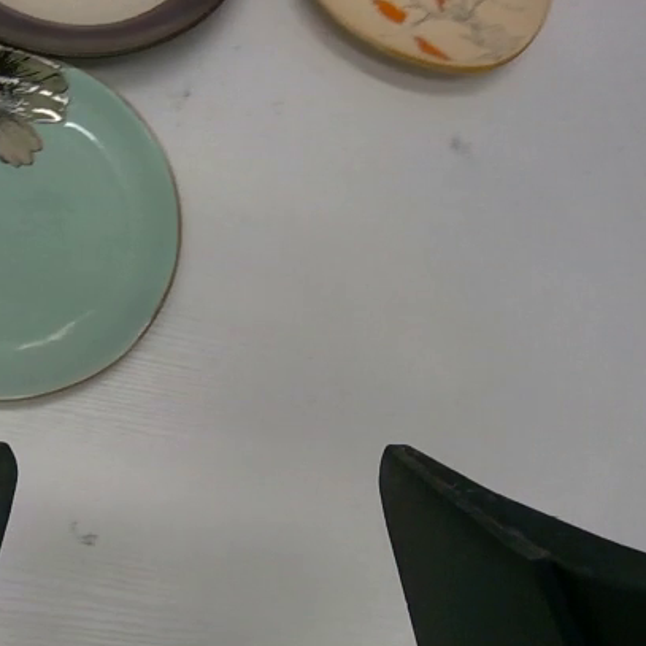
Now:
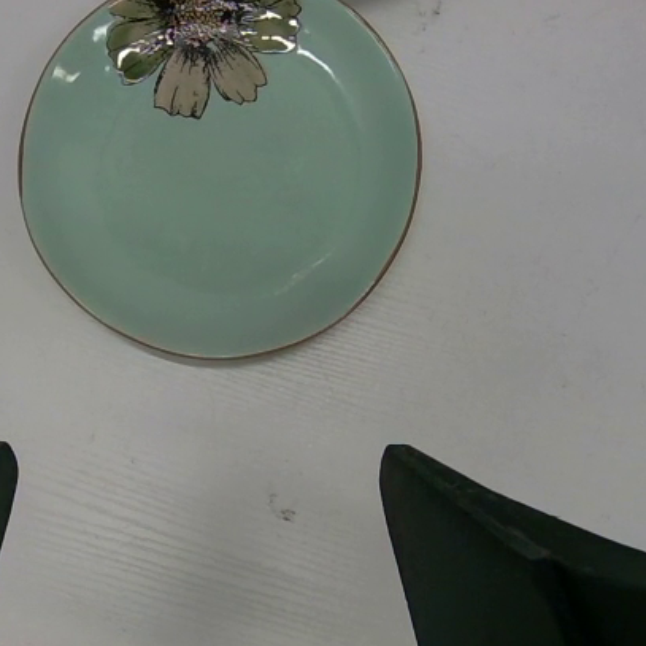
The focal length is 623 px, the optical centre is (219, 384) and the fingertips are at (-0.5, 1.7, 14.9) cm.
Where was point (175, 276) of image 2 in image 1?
out of view
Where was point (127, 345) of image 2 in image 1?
out of view
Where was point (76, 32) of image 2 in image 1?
out of view
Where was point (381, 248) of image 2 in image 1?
[153, 292]
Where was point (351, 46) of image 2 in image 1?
[114, 120]
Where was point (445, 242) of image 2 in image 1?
[207, 284]
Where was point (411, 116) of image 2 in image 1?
[170, 179]
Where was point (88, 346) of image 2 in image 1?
out of view
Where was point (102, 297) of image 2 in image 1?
out of view
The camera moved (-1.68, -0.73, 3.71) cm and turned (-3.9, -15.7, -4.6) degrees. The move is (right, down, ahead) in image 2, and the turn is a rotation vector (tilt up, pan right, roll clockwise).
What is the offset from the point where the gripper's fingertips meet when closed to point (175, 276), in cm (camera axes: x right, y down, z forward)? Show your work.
Match in image 1: out of view, so can't triangulate
Estimated depth ≈ 32.2 cm
Right of the camera = (x − centre x) × depth ÷ focal length = (175 − 219) × 32.2 ÷ 623 = -2.3 cm
Down from the camera = (y − centre y) × depth ÷ focal length = (276 − 384) × 32.2 ÷ 623 = -5.6 cm
Offset = (right, down, depth) − fingertips = (-2.3, -5.6, 32.2) − (-0.5, 1.7, 14.9) = (-1.8, -7.3, 17.3) cm
Would closing now pinch that exact spot? no
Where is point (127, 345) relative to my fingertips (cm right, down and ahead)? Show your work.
Match in image 1: out of view, so can't triangulate
Estimated depth ≈ 32.4 cm
Right of the camera = (x − centre x) × depth ÷ focal length = (127 − 219) × 32.4 ÷ 623 = -4.8 cm
Down from the camera = (y − centre y) × depth ÷ focal length = (345 − 384) × 32.4 ÷ 623 = -2.0 cm
Offset = (right, down, depth) − fingertips = (-4.8, -2.0, 32.4) − (-0.5, 1.7, 14.9) = (-4.3, -3.7, 17.5) cm
Would closing now pinch that exact spot? no
